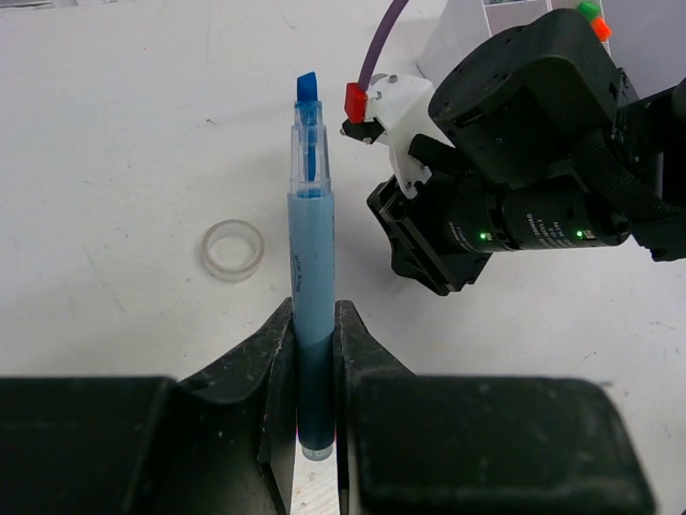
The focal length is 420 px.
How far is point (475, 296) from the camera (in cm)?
41.6
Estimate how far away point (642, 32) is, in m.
0.621
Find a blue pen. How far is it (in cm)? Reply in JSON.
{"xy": [311, 197], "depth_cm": 9.7}
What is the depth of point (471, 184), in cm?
26.2
